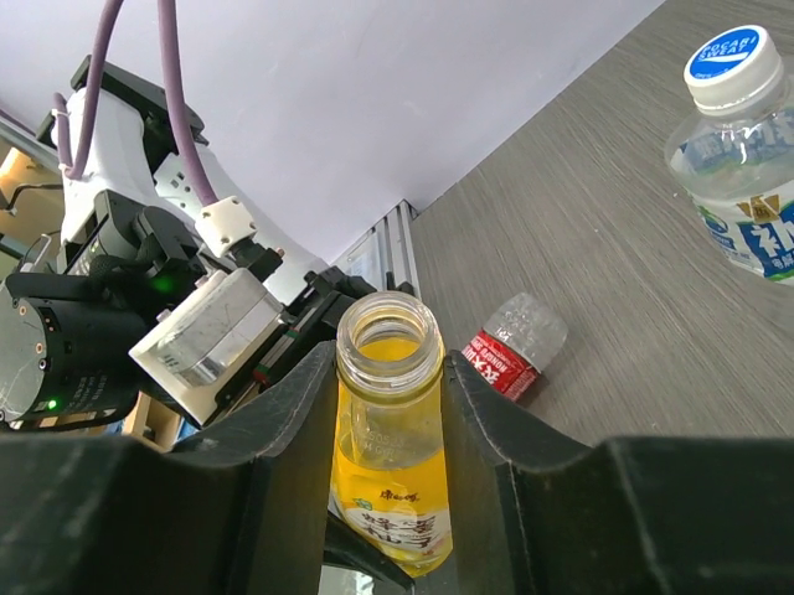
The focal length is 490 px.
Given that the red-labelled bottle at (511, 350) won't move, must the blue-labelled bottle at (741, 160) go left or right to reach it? left
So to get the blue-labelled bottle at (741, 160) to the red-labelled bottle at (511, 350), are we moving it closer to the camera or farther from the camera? farther
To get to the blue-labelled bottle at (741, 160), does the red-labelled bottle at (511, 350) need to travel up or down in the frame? up
